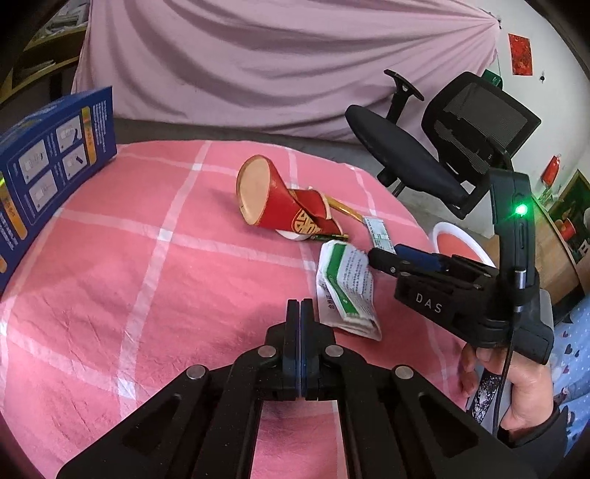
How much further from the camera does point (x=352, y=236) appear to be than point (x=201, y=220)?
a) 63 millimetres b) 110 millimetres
a
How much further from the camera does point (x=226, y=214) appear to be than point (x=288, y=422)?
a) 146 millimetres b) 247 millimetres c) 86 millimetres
c
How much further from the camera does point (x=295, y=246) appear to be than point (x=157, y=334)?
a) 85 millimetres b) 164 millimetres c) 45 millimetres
a
